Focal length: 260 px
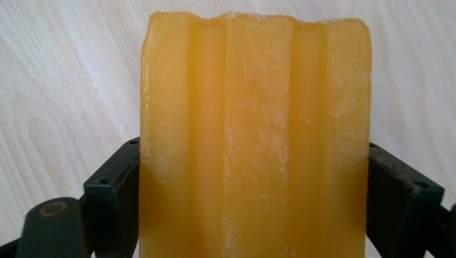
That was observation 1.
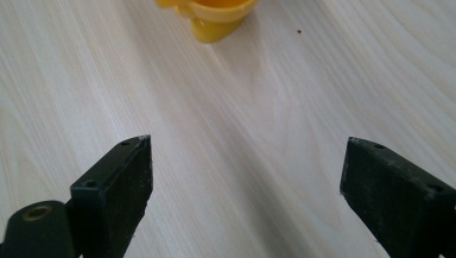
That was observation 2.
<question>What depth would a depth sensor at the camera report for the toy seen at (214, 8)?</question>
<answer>Estimated at 134 mm.</answer>
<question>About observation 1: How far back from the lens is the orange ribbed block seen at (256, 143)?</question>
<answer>71 mm.</answer>
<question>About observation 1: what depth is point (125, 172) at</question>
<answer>Depth: 70 mm.</answer>
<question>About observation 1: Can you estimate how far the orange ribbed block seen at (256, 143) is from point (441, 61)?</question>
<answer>About 135 mm apart.</answer>
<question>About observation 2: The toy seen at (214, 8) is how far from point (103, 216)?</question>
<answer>I get 112 mm.</answer>
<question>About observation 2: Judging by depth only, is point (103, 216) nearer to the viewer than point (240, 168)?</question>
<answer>yes</answer>
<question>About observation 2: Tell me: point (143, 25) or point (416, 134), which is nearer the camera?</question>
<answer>Point (416, 134) is in front.</answer>
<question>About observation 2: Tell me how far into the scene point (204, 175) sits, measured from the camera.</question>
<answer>171 mm.</answer>
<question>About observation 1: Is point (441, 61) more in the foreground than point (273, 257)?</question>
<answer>no</answer>
